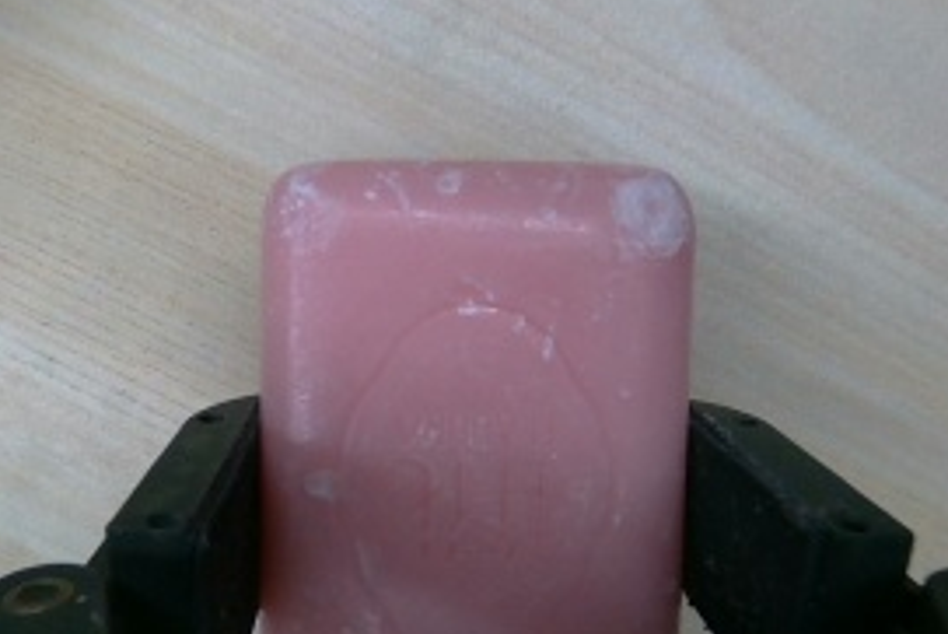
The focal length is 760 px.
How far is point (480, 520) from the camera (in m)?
0.085
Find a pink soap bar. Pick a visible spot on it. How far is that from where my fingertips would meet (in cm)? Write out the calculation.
Where the fingertips would meet: pixel (461, 450), depth: about 11.2 cm
Pink soap bar: pixel (477, 285), depth: about 8.3 cm
Ahead = object depth - fingertip depth = 8.3 - 11.2 = -2.9 cm
Right of the fingertips: about -0.1 cm
Down from the fingertips: about -2.0 cm
Total distance = sqrt(ahead^2 + right^2 + down^2) = sqrt((-2.9)^2 + (-0.1)^2 + (-2.0)^2) = 3.5 cm
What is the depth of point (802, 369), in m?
0.129
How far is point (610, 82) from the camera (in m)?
0.127
